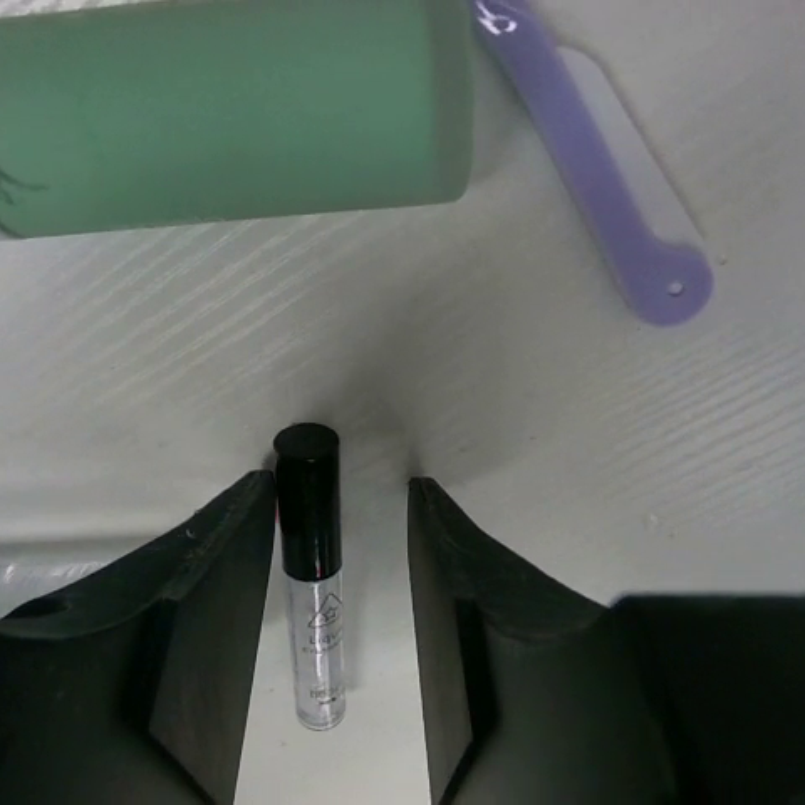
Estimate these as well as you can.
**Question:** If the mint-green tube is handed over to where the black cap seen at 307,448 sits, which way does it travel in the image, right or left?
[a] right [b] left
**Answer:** [a]

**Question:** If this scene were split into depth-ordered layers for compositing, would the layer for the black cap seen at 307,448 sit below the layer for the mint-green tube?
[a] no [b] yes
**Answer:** [b]

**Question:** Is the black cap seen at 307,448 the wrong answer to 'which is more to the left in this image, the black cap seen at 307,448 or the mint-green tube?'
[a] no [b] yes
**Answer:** [b]

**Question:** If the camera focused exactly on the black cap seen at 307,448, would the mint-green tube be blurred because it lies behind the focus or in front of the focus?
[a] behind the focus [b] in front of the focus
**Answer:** [b]

